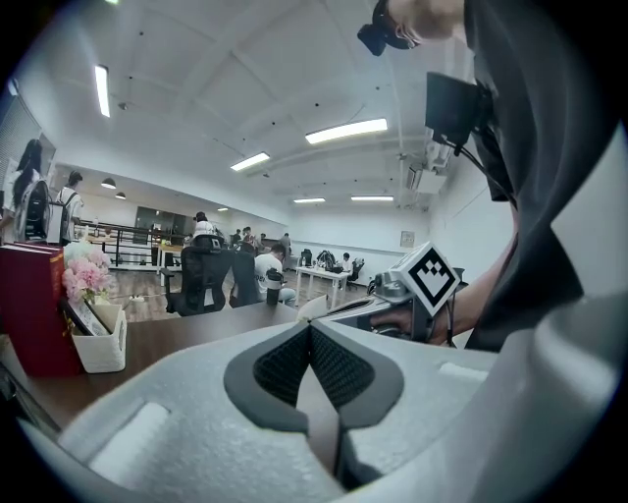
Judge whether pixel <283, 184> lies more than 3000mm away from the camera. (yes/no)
Yes
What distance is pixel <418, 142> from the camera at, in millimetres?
2197
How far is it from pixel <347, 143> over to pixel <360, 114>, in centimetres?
72.4
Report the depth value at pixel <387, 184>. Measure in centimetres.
403.0
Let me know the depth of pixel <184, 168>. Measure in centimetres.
296.2
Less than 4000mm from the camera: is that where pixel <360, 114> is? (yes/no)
Yes
